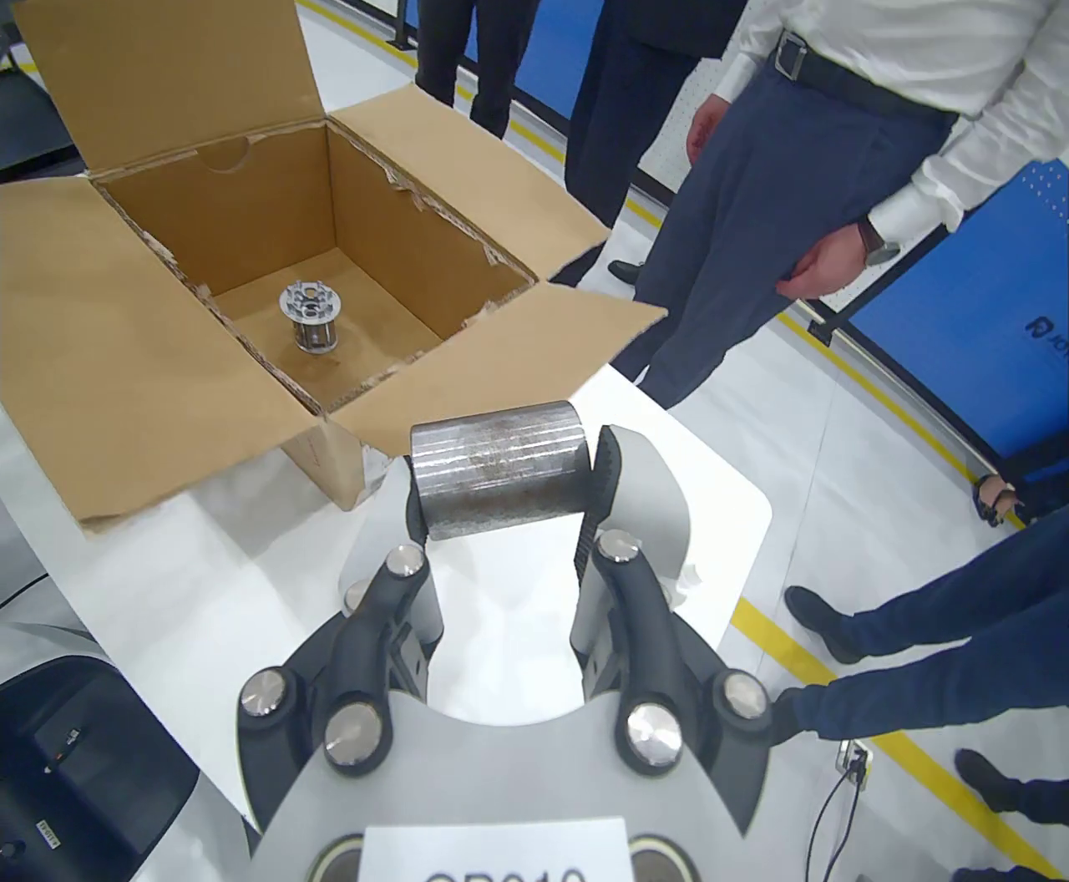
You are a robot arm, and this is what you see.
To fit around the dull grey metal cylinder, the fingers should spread 34 mm.
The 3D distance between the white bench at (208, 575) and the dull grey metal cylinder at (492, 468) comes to 341 mm.
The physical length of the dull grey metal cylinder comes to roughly 50 mm.
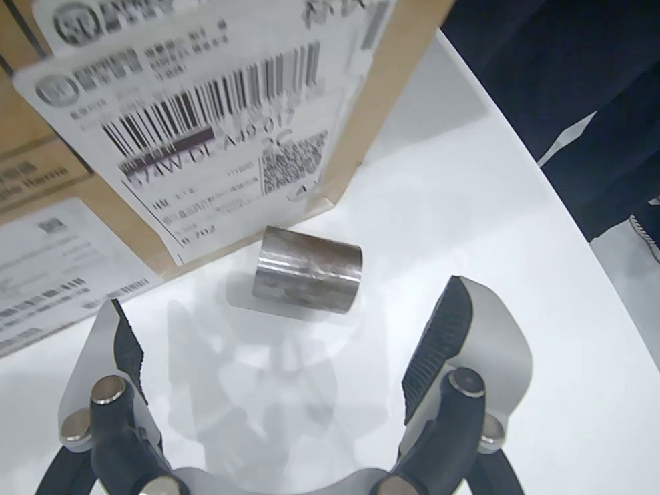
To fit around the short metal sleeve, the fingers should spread 49 mm.
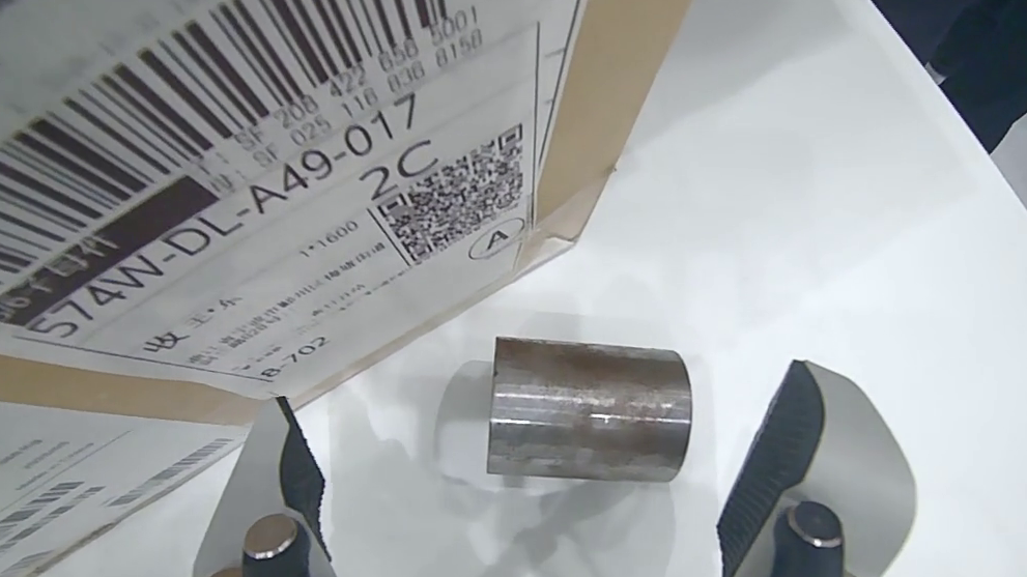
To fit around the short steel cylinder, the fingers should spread 36 mm.
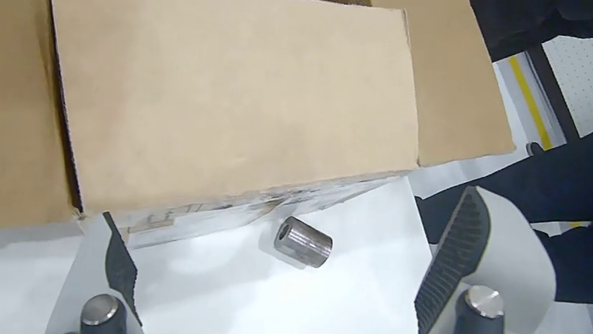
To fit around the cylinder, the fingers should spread 36 mm.
